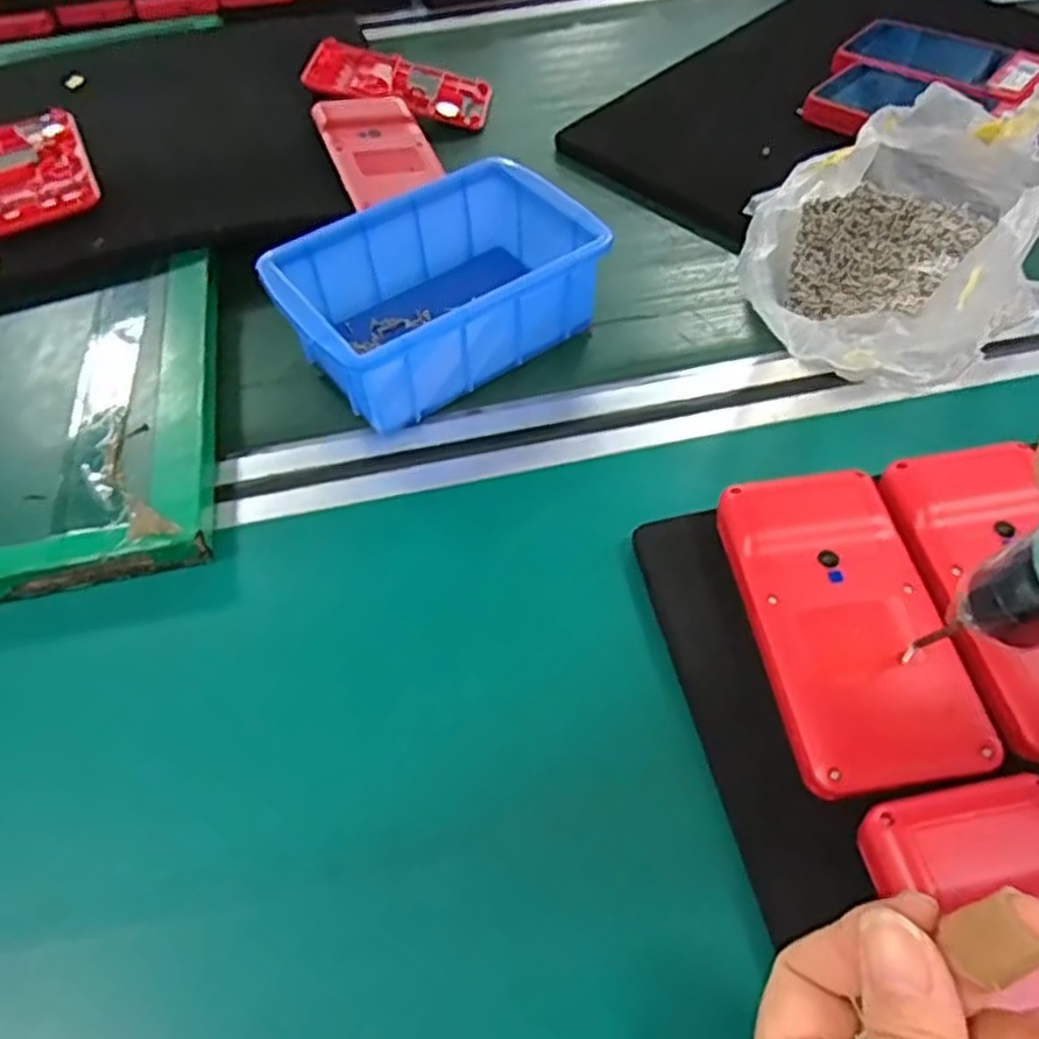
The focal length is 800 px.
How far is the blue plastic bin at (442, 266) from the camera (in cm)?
38.8
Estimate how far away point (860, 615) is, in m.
0.27
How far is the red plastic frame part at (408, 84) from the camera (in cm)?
53.5
